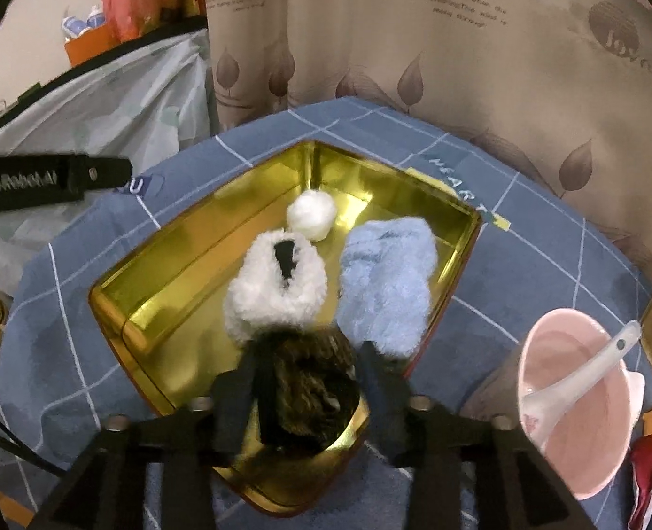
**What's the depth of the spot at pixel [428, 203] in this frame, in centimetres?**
about 22.8 cm

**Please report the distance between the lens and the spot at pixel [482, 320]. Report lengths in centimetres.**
about 19.4 cm

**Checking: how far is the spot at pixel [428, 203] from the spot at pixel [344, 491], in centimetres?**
about 21.6 cm

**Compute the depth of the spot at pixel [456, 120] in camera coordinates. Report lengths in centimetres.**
about 38.0 cm

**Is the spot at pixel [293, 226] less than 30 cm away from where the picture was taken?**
yes

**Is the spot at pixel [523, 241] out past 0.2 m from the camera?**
yes

